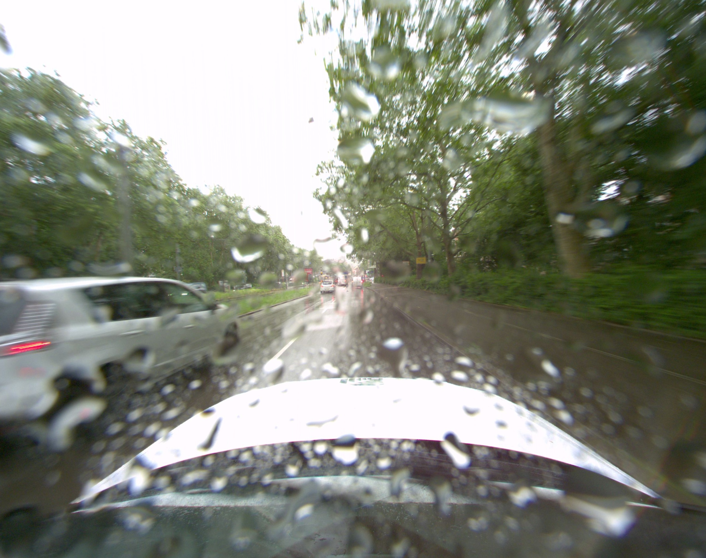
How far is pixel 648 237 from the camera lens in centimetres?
939

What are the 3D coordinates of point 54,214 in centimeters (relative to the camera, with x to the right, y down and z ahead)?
(-2072, -425, 1805)

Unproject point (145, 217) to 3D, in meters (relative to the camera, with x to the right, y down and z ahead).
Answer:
(-23.51, -6.50, 29.17)

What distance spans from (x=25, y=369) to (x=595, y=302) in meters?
10.3

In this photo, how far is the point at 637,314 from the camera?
20.0 feet

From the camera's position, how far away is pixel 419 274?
100 ft

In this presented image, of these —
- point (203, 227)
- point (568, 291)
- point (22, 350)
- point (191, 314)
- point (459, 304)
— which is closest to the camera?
point (22, 350)

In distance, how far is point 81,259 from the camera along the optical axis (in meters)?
27.7

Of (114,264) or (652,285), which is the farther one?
(114,264)

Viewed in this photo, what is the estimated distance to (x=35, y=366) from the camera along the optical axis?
2192mm

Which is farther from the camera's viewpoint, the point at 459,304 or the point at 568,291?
the point at 459,304

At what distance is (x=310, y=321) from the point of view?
960 centimetres

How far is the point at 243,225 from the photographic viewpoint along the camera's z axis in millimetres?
54225

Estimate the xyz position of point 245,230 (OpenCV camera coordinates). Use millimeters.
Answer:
(-23195, -9568, 54380)

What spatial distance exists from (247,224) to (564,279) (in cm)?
5547

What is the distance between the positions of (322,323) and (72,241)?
2970 centimetres

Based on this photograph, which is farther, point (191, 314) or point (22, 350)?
point (191, 314)

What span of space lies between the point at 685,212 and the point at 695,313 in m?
5.22

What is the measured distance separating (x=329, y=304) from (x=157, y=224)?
19.4m

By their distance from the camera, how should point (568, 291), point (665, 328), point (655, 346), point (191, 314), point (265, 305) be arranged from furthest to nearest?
point (265, 305), point (568, 291), point (665, 328), point (655, 346), point (191, 314)

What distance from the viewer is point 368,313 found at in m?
56.5

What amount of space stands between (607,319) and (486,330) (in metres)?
3.05

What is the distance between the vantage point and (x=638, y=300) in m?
5.95
